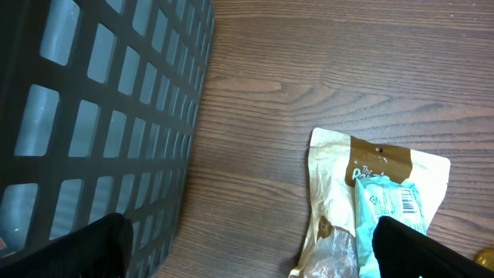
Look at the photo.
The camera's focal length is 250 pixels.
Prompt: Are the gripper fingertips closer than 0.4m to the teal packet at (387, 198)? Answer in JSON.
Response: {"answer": true}

